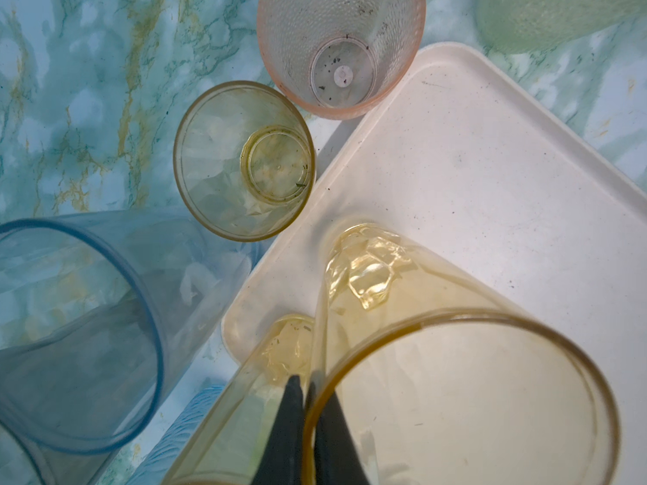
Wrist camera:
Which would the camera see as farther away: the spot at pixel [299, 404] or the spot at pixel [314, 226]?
The spot at pixel [314, 226]
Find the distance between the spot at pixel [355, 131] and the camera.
About 0.193 meters
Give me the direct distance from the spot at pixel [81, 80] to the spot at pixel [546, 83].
About 0.340 meters
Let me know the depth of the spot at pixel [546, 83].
About 0.190 meters
